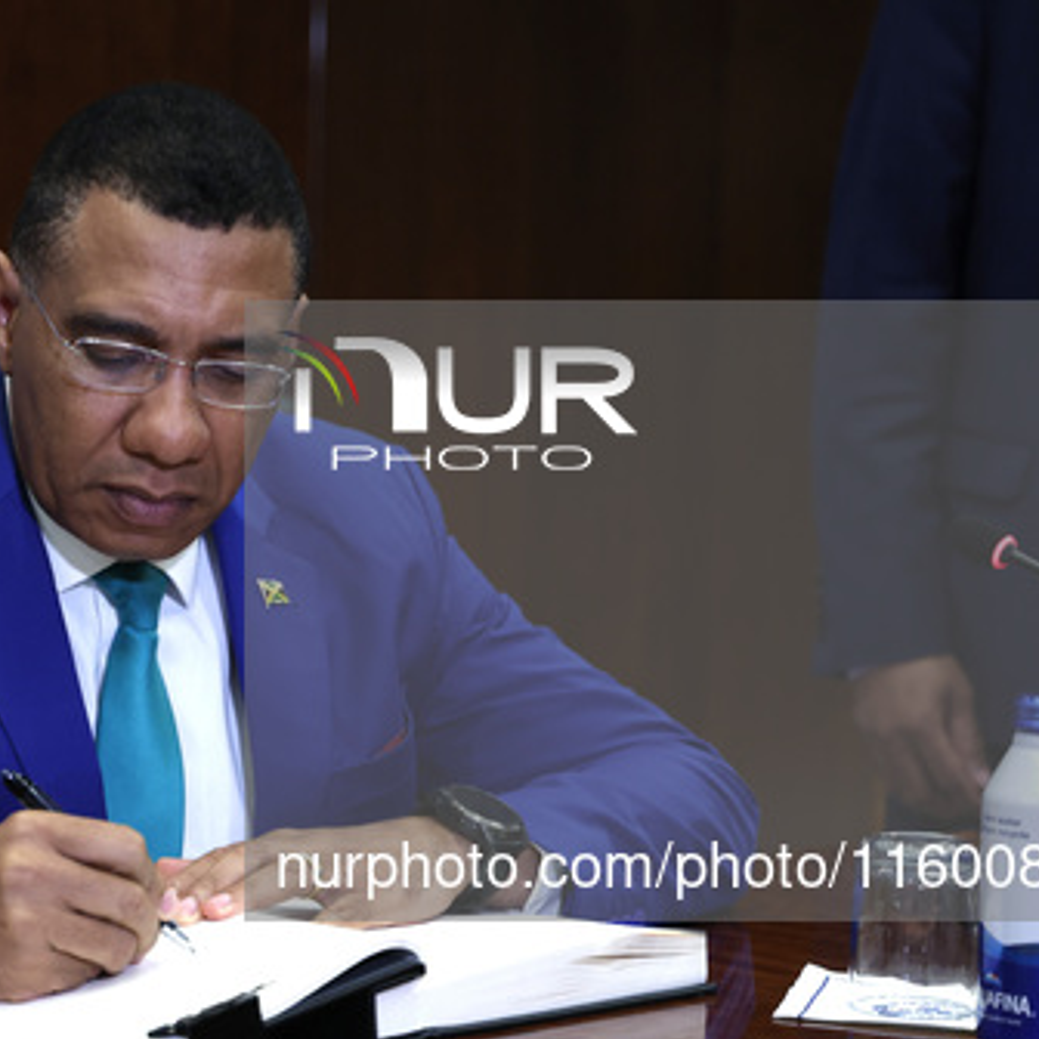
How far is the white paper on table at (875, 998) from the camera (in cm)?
332.7
